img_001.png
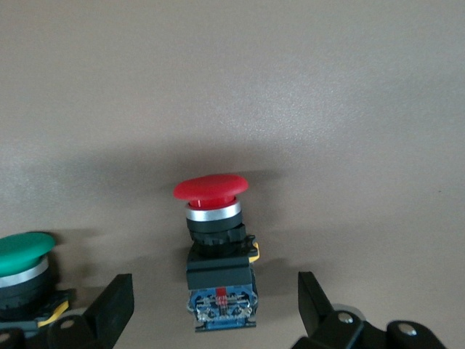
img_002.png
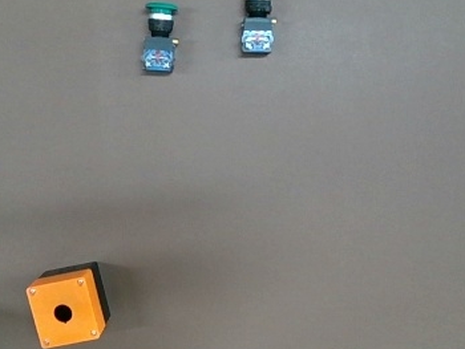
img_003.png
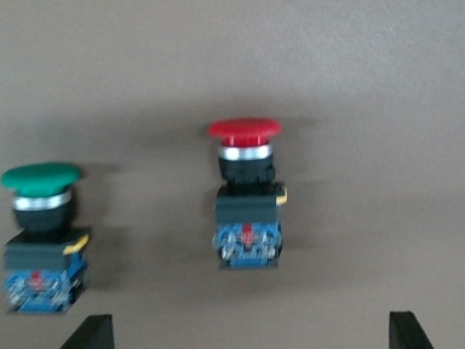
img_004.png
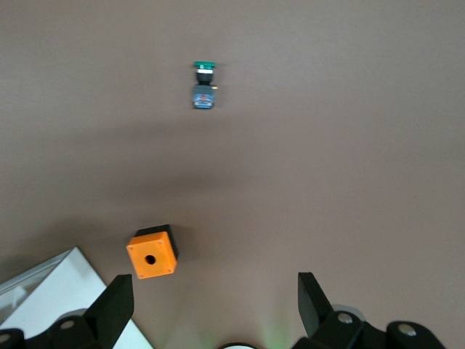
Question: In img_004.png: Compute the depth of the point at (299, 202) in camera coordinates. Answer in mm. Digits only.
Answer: 576

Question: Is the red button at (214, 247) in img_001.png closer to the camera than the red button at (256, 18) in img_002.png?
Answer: Yes

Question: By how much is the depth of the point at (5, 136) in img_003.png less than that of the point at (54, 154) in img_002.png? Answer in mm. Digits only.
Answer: 349

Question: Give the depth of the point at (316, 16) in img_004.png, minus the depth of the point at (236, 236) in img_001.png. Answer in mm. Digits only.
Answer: 318

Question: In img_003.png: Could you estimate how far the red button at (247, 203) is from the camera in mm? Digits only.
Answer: 258

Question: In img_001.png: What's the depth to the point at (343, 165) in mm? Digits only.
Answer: 166

